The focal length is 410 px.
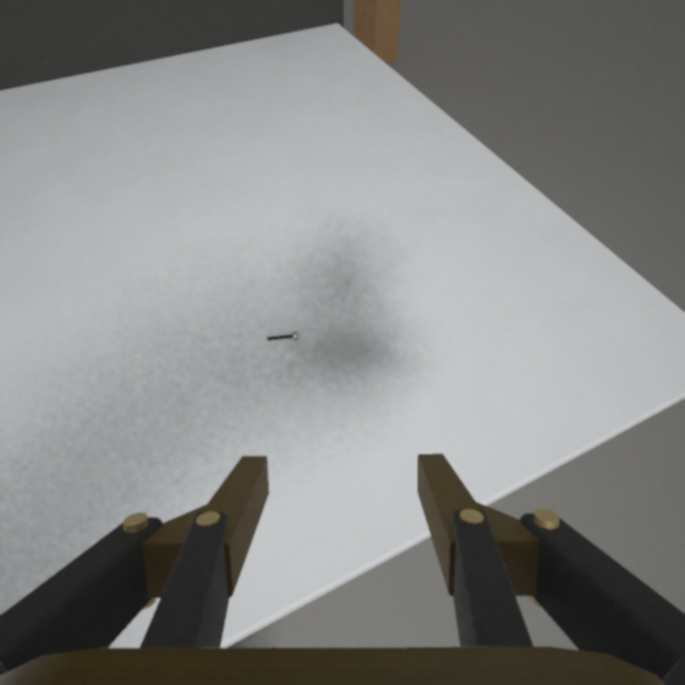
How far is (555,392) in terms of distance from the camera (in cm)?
30.9

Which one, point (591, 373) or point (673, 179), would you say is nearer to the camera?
point (591, 373)

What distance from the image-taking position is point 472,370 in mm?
321

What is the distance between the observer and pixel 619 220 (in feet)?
5.863

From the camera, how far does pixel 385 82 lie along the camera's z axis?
1.935ft

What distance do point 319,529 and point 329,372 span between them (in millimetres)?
114

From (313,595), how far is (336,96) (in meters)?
0.596

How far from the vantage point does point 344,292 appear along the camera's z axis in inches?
14.45

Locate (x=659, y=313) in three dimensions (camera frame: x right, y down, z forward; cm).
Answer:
(27.3, -2.5, 34.9)

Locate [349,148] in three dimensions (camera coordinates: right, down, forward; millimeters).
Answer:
(8, -237, 496)

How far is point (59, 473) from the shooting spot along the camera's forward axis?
0.280 metres

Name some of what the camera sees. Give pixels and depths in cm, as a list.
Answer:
- bolt [283,336]: 33.5 cm

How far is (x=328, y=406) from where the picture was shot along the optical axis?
30.5 cm

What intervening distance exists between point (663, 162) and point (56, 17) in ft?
8.268

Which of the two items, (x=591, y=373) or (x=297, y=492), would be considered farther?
(x=591, y=373)

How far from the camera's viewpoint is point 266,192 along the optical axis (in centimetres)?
45.0

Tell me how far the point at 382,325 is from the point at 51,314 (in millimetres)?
291

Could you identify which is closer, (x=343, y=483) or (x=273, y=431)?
(x=343, y=483)
